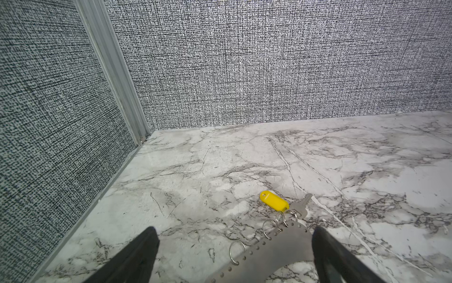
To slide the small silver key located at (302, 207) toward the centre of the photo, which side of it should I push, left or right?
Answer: right
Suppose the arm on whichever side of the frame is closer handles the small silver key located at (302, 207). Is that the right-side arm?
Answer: yes
